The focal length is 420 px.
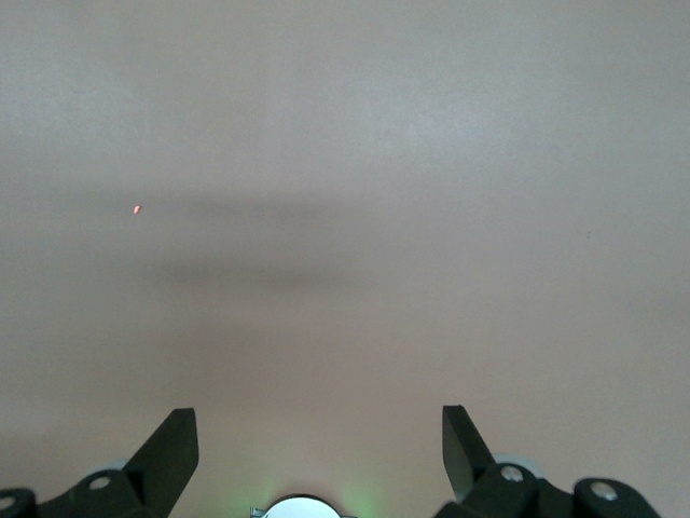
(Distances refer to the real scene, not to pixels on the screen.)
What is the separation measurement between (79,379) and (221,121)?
466 mm

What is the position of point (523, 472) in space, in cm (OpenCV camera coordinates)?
(4.4, 5.3, 10.3)

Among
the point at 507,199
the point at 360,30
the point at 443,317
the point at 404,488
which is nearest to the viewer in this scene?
the point at 360,30

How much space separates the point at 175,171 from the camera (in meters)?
0.578

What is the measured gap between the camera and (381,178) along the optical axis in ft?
1.879

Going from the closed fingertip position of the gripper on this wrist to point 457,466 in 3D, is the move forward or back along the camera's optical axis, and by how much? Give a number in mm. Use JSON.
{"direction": "back", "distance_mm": 35}

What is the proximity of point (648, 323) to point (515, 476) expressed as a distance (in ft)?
2.133

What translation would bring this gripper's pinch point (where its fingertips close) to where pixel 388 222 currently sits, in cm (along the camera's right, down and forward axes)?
(6.8, -11.3, 42.3)

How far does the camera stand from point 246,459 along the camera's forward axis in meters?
0.683

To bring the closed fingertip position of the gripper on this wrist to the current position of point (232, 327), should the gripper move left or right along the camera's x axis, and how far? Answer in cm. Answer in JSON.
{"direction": "left", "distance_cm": 16.4}

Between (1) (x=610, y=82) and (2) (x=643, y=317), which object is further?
(2) (x=643, y=317)

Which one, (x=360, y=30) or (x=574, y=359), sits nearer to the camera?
(x=360, y=30)

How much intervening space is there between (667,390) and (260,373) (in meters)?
0.628

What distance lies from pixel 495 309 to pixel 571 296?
0.367 feet

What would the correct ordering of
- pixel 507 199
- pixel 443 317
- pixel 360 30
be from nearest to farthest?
pixel 360 30 < pixel 507 199 < pixel 443 317

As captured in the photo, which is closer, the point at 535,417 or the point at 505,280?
the point at 505,280

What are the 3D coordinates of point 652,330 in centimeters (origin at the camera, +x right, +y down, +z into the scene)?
(45.3, 10.4, 61.3)

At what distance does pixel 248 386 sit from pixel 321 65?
18.93 inches

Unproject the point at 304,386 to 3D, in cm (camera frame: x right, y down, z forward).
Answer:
(-6.7, 19.6, 64.9)

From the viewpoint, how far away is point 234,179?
579mm

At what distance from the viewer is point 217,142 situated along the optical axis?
0.568m

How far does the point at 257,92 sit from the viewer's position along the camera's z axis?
1.808 feet

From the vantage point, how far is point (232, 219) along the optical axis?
59.2 cm

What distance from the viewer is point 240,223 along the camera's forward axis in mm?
593

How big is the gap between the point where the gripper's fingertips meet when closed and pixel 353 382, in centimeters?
49.9

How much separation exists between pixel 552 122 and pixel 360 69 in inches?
10.36

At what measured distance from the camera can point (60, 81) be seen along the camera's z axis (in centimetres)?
55.5
